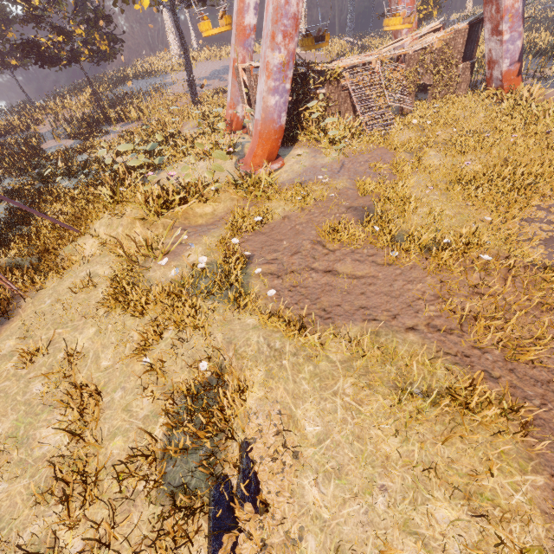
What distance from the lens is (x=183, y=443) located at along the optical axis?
4383mm

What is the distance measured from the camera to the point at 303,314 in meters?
5.76

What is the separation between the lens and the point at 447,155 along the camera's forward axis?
11992 millimetres

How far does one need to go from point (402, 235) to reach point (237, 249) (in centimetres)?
471

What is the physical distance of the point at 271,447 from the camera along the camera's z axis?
4.12m

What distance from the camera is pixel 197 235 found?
917cm

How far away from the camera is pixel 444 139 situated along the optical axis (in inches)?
531

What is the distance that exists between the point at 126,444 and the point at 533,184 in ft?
46.1

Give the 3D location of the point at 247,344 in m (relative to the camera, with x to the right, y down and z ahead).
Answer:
(-0.58, 1.33, 5.40)

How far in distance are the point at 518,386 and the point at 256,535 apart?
15.3 feet

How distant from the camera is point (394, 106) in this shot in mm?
19141

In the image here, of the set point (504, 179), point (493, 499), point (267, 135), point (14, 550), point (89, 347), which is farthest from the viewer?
point (267, 135)

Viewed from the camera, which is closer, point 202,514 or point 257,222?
point 202,514

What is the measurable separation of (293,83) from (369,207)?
9.84 meters

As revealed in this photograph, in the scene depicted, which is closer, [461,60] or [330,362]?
[330,362]

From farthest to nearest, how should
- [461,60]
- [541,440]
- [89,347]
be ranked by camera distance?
[461,60], [89,347], [541,440]

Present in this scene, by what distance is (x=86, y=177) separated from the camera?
659 inches

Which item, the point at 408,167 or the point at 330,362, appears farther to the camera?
the point at 408,167

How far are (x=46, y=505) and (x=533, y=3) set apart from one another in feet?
292

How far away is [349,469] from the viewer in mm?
3818

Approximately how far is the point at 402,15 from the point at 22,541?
25.8 metres

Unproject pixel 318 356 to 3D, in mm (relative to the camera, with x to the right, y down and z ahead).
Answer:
(736, 1417, 4957)

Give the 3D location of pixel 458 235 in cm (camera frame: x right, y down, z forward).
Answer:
(471, -109, 719)
